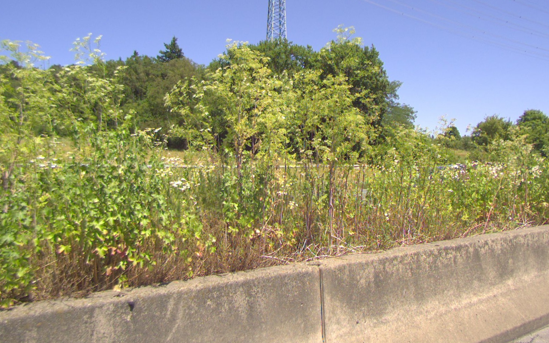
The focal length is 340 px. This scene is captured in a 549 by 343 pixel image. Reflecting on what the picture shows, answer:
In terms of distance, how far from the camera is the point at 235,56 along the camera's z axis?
2.37m

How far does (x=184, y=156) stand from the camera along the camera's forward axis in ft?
9.91

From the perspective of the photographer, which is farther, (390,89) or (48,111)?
(390,89)

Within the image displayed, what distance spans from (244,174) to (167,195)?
0.60 metres

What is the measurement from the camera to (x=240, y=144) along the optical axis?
255cm

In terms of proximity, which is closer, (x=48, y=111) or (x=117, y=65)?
(x=117, y=65)

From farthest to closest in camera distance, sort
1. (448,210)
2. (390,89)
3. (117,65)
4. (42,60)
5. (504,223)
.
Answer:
(390,89)
(504,223)
(448,210)
(117,65)
(42,60)

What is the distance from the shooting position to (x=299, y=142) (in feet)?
11.4

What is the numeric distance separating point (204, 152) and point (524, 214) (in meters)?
4.02

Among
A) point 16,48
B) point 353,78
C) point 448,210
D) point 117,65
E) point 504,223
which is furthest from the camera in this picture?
point 504,223

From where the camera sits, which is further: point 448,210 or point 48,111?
point 448,210

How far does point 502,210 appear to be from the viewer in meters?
4.02

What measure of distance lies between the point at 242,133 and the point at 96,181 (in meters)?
0.96

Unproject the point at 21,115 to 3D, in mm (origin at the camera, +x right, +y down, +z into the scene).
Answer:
(-1557, -330, 2076)

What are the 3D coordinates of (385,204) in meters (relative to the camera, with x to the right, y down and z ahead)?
(1.02, 0.29, 3.20)

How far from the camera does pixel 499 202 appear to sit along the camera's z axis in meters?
4.72

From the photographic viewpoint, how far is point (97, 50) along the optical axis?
249 cm

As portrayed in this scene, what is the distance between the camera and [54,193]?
6.89 feet

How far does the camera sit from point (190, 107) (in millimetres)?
3293

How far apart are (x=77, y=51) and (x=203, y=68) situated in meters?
0.87

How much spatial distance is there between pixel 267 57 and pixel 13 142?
1.71 metres

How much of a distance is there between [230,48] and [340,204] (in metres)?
1.94

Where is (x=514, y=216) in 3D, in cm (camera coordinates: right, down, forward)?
(305, 54, 447)
